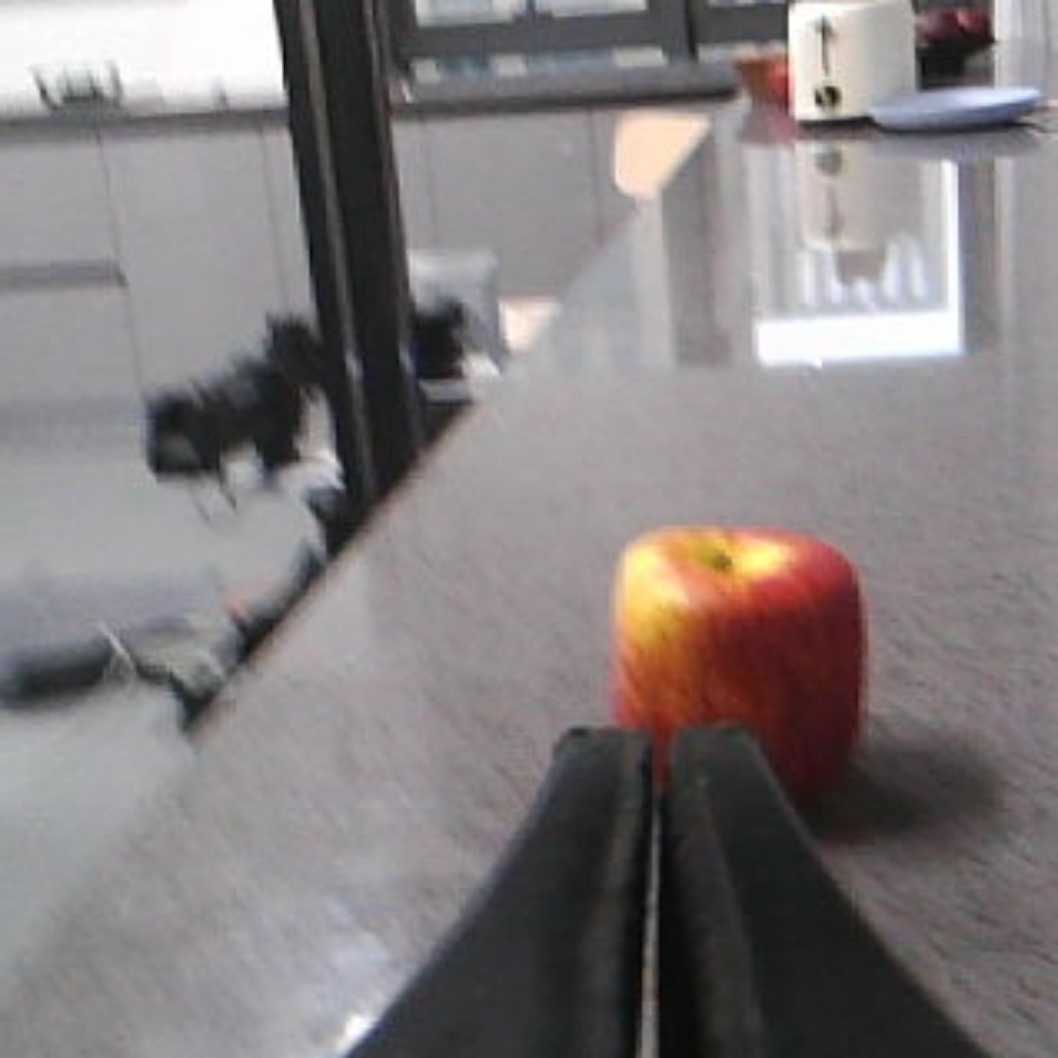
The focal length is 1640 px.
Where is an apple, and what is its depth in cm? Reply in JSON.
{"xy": [736, 643], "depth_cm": 39.0}
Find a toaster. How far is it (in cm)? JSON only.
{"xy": [853, 54], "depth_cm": 224.6}
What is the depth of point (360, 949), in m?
0.370
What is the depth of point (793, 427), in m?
0.783
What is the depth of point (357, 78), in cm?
214.8
